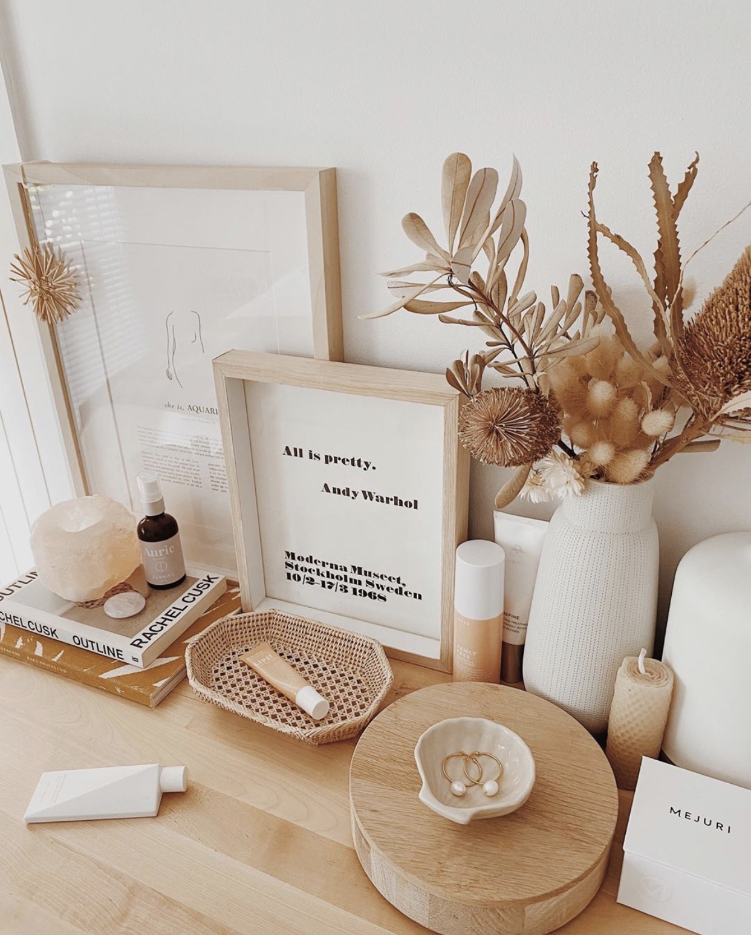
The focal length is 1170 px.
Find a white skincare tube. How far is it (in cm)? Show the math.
Position in the image: (517, 585)
Edge pixels: (511, 683), (521, 517)
Size in the image = sqrt((521 - 511)^2 + (683 - 517)^2) = 166 px
True size ≈ 15.3 cm
Distance from the camera = focal length * true size / size in the image = 1170 * 15.3 / 166 = 107.8 cm
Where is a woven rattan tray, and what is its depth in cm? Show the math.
Position in the image: (306, 652)
Edge pixels: (186, 654), (386, 690)
Size in the image = sqrt((386 - 186)^2 + (690 - 654)^2) = 203 px
True size ≈ 19.6 cm
Distance from the camera = focal length * true size / size in the image = 1170 * 19.6 / 203 = 113.0 cm
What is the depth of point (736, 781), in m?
0.960
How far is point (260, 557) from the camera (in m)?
1.218
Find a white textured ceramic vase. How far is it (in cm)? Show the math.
Position in the image: (593, 597)
Edge pixels: (569, 712), (619, 485)
Size in the image = sqrt((619 - 569)^2 + (712 - 485)^2) = 232 px
True size ≈ 19.8 cm
Distance from the camera = focal length * true size / size in the image = 1170 * 19.8 / 232 = 99.9 cm
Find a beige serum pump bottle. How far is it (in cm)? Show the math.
Position in the image: (478, 611)
Edge pixels: (476, 681), (480, 539)
Size in the image = sqrt((480 - 476)^2 + (681 - 539)^2) = 142 px
True size ≈ 12.8 cm
Distance from the camera = focal length * true size / size in the image = 1170 * 12.8 / 142 = 105.5 cm
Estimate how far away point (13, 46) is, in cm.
113.1
